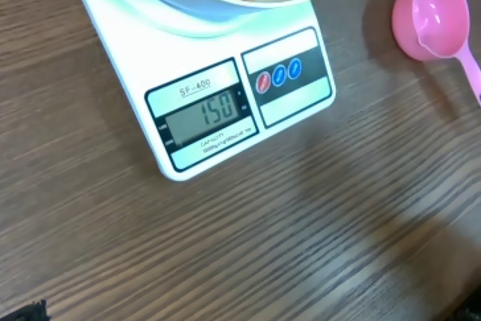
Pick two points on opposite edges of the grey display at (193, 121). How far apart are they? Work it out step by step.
Physical size ≈ 4.8 cm
Endpoints: (171, 132), (235, 102)
Size in pixels = √((235 - 171)² + (132 - 102)²) = 71 px
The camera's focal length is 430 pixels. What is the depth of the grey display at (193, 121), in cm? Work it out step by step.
Depth = focal length × physical size / size in pixels = 430 × 4.8 / 71 = 29.1 cm
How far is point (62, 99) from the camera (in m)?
0.25
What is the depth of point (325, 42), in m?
0.35
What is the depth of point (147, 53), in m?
0.25
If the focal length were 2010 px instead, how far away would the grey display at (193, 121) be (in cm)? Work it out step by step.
Depth = focal length × physical size / size in pixels = 2010 × 4.8 / 71 = 135.9 cm
